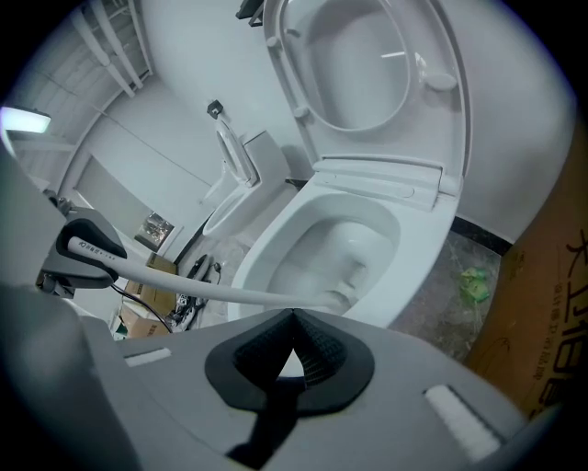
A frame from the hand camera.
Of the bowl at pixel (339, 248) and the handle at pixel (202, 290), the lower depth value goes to the handle.
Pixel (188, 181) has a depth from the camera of 1882 millimeters.
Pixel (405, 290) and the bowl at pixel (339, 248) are 311 millimeters apart.
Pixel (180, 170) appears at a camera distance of 1737 millimeters.
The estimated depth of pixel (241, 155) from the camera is 665 millimeters.
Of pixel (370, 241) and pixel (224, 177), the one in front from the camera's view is pixel (370, 241).
